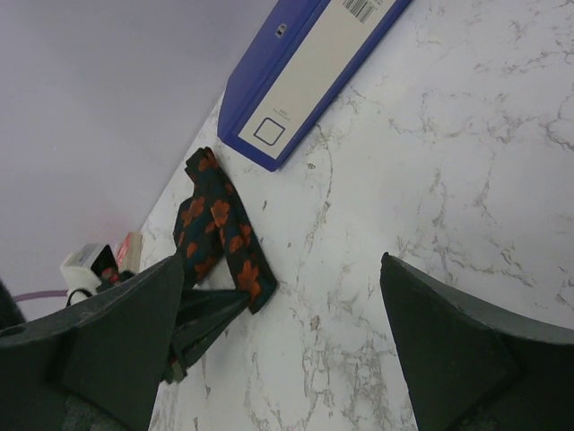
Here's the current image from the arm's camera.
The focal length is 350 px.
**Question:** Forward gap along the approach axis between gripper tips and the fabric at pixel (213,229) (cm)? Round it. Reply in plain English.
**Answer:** The gripper's remaining advance to be level with the fabric at pixel (213,229) is 19 centimeters.

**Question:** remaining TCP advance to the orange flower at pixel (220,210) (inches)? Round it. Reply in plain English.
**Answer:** In the pointing direction, the distance still to close between the jaws and the orange flower at pixel (220,210) is 8 inches.

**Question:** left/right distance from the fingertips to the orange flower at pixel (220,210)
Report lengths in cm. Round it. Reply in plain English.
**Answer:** Compared with the fingertips, the orange flower at pixel (220,210) sits off to the side by 8 centimeters left.

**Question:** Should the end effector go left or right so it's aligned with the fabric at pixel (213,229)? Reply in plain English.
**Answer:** From the hand's current position, the fabric at pixel (213,229) is to the left.

